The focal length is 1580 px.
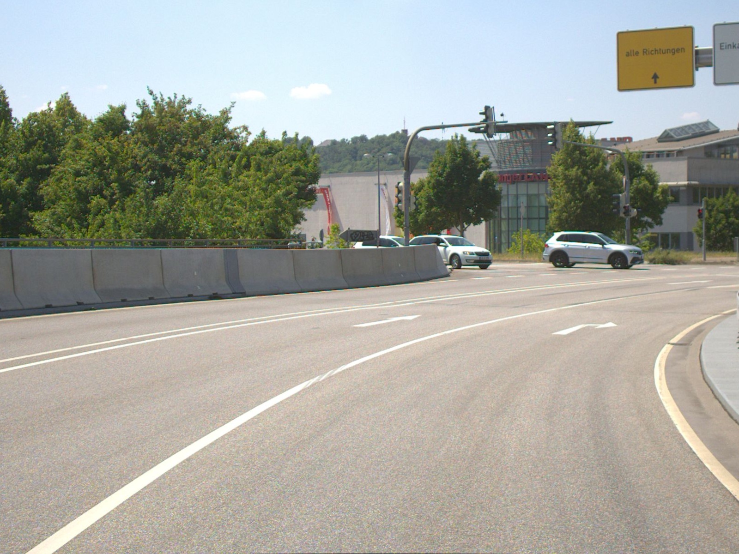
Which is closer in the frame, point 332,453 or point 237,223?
point 332,453

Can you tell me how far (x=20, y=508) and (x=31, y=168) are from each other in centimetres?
6009

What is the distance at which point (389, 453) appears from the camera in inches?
471

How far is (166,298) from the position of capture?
35.1 m

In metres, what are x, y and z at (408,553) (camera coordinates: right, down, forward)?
(0.20, 1.41, 8.08)

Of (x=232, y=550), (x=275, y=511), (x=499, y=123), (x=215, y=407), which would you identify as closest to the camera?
(x=232, y=550)

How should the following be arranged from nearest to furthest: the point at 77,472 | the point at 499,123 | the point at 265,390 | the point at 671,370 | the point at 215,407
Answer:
the point at 77,472
the point at 215,407
the point at 265,390
the point at 671,370
the point at 499,123

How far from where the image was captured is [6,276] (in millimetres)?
28357

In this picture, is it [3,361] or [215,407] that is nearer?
[215,407]

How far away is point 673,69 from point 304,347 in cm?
3272

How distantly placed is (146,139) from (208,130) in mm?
2381

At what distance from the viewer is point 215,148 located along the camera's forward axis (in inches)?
2357

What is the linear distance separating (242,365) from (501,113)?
165 ft

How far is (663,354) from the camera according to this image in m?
22.9

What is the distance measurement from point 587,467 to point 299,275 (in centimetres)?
3173

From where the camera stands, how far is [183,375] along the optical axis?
18019 millimetres

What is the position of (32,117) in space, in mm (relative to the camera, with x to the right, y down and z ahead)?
(-14461, -6770, 67740)

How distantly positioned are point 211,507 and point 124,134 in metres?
51.1

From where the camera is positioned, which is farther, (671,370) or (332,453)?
(671,370)

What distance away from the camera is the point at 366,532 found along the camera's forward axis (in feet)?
28.5

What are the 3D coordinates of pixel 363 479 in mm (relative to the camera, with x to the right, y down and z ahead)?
(-38, 1342, 10548)

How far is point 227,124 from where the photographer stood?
60.4 meters

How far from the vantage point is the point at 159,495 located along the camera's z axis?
31.9 ft
